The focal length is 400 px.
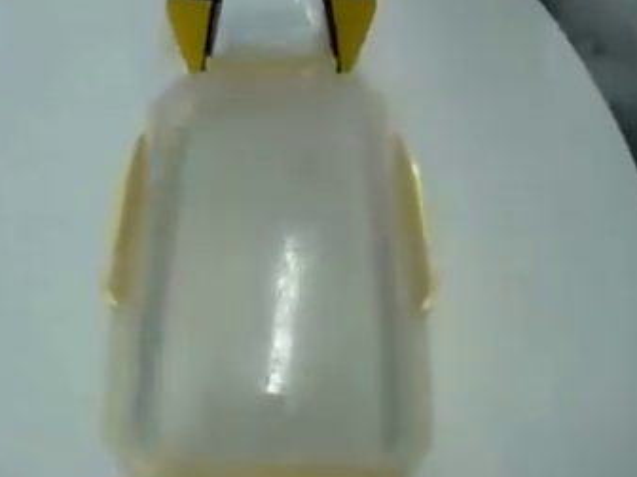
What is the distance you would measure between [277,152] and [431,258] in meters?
0.089

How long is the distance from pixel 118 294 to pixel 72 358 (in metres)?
0.035

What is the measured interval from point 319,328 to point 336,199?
2.40 inches

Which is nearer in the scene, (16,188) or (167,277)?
(167,277)

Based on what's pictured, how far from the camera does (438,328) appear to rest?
0.162 metres

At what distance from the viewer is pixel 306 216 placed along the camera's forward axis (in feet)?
0.588

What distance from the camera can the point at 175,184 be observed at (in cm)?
18.4

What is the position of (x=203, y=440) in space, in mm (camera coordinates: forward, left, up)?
(131, 42, -74)

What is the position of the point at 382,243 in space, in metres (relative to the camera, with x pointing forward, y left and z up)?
(0.176, -0.028, -0.002)

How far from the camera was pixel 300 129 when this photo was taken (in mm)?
205

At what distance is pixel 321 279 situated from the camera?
16.5 cm

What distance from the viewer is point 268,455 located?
0.429 feet

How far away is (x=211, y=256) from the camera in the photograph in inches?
6.58

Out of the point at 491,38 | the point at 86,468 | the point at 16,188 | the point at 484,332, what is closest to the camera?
the point at 86,468

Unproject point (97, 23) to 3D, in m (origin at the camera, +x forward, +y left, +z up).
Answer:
(0.262, 0.170, 0.187)

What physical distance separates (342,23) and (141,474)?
0.208m

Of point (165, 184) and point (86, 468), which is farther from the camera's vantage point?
point (165, 184)

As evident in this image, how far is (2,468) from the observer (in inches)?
4.53

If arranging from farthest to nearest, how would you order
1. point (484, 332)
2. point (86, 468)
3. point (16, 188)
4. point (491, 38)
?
point (491, 38) → point (16, 188) → point (484, 332) → point (86, 468)

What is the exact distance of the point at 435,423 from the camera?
0.143 meters

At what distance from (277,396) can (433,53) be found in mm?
237

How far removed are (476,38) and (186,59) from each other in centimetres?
22.1

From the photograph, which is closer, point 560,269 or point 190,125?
point 560,269
